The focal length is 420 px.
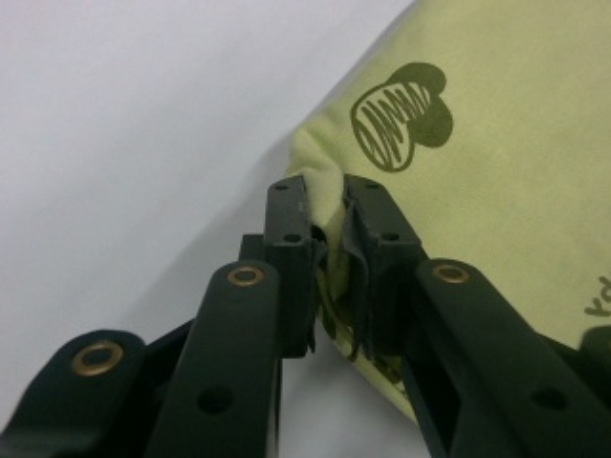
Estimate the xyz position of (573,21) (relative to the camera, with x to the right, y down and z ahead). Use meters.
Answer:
(0.087, -0.067, 0.136)

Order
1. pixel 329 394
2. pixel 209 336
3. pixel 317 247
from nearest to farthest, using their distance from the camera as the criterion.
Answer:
1. pixel 209 336
2. pixel 317 247
3. pixel 329 394

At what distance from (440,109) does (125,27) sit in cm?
10.3

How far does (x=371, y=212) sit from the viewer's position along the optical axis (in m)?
0.090

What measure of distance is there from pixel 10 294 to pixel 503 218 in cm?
13.6

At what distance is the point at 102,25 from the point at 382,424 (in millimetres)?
150

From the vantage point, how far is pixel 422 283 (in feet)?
0.240

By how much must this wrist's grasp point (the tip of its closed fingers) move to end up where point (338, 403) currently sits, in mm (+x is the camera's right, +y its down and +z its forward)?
(2, 46, 3)

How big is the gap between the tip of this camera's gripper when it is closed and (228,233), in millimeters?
31

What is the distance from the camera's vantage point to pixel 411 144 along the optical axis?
4.46 inches

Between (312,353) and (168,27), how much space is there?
0.371ft

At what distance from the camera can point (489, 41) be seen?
0.130 m

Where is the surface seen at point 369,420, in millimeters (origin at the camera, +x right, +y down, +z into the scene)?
(18, 53, 115)

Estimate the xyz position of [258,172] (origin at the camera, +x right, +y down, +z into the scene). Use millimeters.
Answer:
(-14, -17, 126)

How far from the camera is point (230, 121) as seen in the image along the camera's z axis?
129 mm

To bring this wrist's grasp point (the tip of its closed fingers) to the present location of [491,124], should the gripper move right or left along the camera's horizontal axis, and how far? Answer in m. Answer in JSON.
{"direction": "right", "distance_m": 0.046}

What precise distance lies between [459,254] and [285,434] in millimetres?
66

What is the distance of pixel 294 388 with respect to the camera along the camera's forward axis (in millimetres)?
114

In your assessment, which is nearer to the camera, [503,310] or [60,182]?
[503,310]

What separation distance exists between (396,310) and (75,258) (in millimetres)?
91

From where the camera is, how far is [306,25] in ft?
0.458

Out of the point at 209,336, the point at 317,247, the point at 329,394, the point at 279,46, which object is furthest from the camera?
the point at 279,46

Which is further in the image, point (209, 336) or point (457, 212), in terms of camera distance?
point (457, 212)

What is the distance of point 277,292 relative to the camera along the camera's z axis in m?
0.072

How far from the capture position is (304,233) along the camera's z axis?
0.271ft

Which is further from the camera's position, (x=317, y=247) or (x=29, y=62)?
(x=29, y=62)

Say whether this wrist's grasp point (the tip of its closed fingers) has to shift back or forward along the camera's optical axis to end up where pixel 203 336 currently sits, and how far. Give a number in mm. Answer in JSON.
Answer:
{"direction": "back", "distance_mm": 50}
